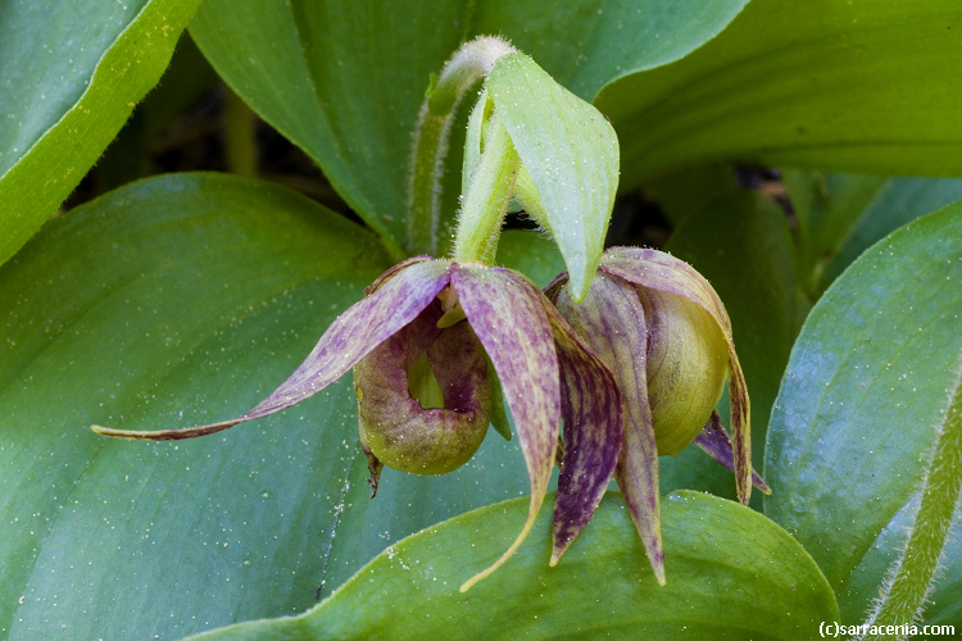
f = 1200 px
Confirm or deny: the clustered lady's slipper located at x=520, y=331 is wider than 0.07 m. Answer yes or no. No
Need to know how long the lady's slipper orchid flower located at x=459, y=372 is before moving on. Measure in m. 0.032 m
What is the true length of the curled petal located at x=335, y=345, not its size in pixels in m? 0.023 m
